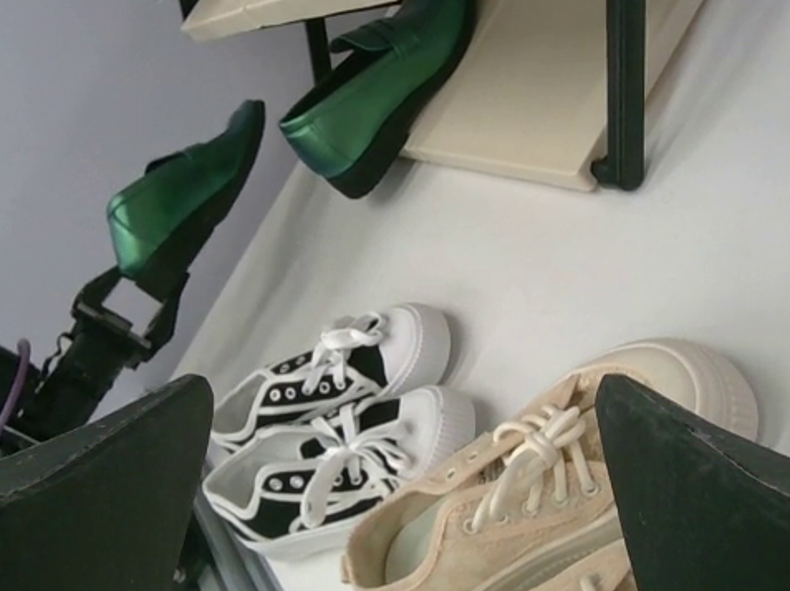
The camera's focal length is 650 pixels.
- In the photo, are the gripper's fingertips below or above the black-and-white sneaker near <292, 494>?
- Above
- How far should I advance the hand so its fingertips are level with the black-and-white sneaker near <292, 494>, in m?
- Approximately 0.114 m
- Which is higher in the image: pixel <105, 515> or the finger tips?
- The finger tips
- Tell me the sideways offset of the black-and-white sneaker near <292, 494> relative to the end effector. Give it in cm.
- Left: 8.7 cm
